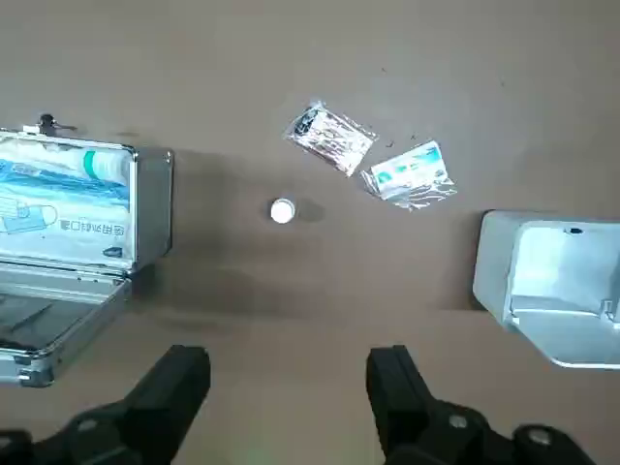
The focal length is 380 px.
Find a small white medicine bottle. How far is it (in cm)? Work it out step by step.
Position in the image: (282, 209)
Opposite edges: (282, 198), (282, 223)
Span in the image = 223 - 198 = 25 px
Physical span ≈ 3.4 cm
Distance from the camera = focal length × physical span / span in the image = 380 × 3.4 / 25 = 51.7 cm
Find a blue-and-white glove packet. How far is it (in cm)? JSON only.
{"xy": [407, 174], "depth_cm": 55.0}
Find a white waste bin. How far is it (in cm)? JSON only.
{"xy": [552, 290], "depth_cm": 57.0}
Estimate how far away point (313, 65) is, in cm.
52.1
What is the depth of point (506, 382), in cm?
61.8
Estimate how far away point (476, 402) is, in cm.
62.7
